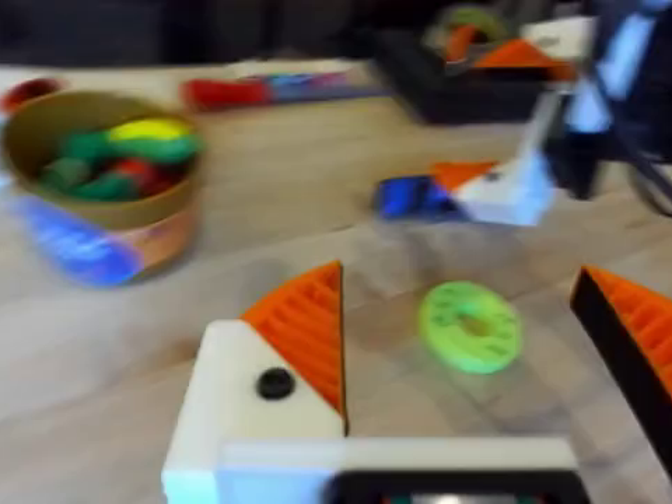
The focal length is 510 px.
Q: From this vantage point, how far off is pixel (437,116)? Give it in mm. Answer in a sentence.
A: Pixel (437,116) is at a depth of 682 mm.
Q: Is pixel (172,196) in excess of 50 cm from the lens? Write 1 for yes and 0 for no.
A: 0
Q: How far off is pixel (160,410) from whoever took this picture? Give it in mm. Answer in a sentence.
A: Relative to the camera, pixel (160,410) sits at a depth of 346 mm.
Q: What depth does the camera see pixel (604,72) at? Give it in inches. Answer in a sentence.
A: The distance from the camera to pixel (604,72) is 12.4 in.
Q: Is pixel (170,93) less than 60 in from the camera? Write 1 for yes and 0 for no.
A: 1
